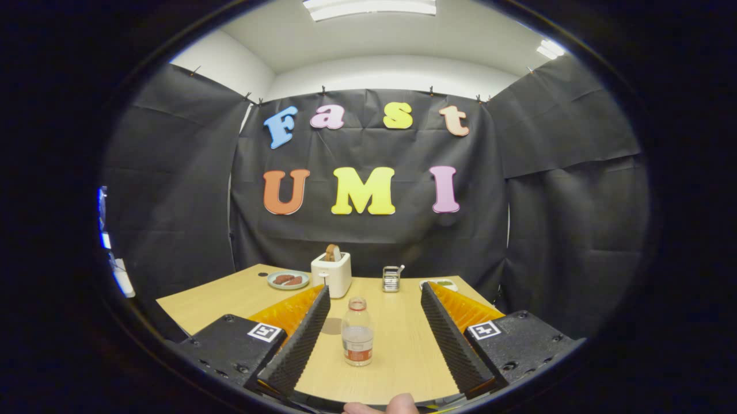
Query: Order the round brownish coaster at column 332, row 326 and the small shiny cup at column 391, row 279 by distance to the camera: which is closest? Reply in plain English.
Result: Pretty sure it's the round brownish coaster.
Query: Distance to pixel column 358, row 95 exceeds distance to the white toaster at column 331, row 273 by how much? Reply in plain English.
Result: That's about 47.0 centimetres.
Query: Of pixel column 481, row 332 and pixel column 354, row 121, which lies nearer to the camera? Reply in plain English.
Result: Pixel column 481, row 332 is closer to the camera.
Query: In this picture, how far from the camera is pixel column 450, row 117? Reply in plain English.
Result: Approximately 102.5 centimetres.
